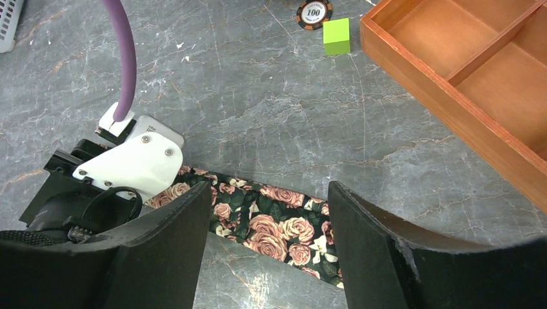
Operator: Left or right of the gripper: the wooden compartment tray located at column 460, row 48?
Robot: The answer is right.
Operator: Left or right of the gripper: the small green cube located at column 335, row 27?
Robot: The answer is right.
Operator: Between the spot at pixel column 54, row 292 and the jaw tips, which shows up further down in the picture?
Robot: In the picture, the spot at pixel column 54, row 292 appears further down.
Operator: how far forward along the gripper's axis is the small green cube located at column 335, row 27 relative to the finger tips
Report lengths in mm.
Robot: 188mm ahead.
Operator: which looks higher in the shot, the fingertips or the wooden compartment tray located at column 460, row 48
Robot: The wooden compartment tray located at column 460, row 48 is higher in the shot.
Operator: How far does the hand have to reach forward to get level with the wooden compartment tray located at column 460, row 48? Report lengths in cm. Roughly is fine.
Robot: 15cm along the approach axis.
